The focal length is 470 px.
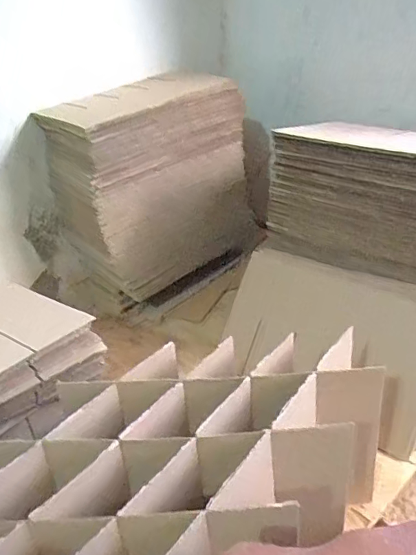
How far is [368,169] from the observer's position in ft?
2.12

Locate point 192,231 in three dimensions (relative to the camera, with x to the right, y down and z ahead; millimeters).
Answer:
(-34, -99, 1002)

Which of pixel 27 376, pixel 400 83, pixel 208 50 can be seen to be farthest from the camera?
pixel 208 50

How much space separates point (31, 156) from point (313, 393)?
2.295ft

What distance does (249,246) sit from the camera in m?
1.09

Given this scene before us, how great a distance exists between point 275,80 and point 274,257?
1.743 feet

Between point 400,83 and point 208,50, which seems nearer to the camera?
point 400,83

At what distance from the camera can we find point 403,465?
1.990 feet

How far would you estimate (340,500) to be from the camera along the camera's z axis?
45.1 centimetres

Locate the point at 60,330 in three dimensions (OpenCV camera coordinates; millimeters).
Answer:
(-185, 66, 593)

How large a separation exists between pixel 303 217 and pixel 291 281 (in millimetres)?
106

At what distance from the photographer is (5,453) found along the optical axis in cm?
44.6

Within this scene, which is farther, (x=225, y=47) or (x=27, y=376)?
(x=225, y=47)

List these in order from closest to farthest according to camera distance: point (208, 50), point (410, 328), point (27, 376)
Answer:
point (27, 376) < point (410, 328) < point (208, 50)

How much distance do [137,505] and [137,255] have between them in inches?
23.45

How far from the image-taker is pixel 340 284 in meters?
0.73

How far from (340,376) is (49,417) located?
35.9 centimetres

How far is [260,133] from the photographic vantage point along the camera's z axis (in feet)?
3.71

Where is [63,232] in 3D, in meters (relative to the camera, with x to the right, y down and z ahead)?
(-0.305, -0.095, 0.997)

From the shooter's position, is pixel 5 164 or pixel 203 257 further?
pixel 203 257

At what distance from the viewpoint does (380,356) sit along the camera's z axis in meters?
0.65

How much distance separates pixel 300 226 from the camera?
2.542ft

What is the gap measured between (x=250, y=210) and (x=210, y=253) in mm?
131
